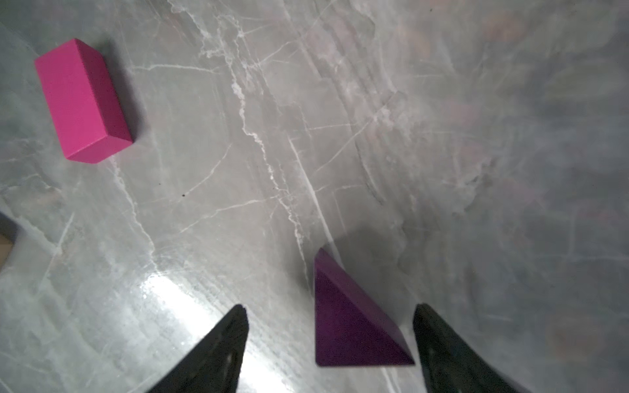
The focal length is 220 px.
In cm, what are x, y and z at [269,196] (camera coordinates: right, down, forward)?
(-2.9, 0.1, 12.9)

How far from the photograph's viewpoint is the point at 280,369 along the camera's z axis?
0.397 ft

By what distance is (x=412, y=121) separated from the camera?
0.128m

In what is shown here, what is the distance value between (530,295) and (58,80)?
0.930 ft

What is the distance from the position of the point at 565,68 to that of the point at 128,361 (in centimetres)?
29.5

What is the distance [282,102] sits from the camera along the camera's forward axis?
133 mm

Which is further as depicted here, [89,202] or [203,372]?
[89,202]

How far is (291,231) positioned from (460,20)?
153 millimetres

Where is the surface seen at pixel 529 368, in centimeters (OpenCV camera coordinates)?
(11.0, 8.5, 11.5)

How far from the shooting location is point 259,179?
0.131 m

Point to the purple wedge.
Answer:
(347, 323)

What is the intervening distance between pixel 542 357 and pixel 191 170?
0.215m

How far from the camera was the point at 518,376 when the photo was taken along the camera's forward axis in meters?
0.115

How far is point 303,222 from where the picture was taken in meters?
0.127

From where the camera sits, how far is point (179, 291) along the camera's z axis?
0.419 ft

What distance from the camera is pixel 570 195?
120 mm

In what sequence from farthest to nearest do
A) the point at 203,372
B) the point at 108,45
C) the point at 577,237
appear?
the point at 108,45
the point at 577,237
the point at 203,372
